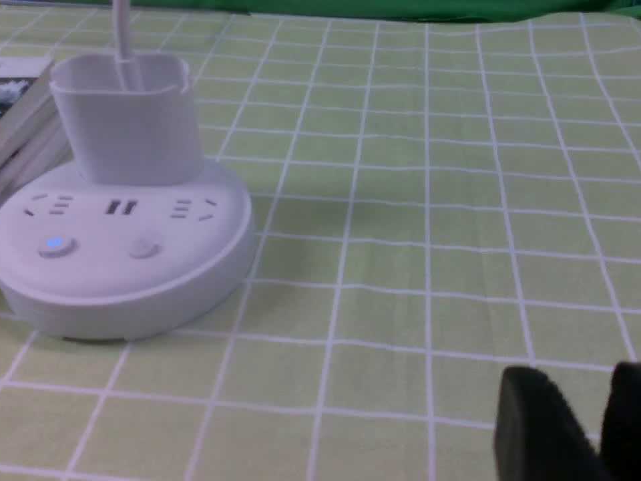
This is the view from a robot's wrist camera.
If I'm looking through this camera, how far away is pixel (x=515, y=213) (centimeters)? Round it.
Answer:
39 centimeters.
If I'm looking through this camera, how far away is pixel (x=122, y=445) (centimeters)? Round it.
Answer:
26 centimeters.
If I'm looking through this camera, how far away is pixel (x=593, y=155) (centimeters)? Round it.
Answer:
44 centimeters.
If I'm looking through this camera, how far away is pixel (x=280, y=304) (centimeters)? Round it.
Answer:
32 centimeters.
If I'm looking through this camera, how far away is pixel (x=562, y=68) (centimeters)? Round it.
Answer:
55 centimeters.
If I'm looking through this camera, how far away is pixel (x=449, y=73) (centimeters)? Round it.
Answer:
54 centimeters.
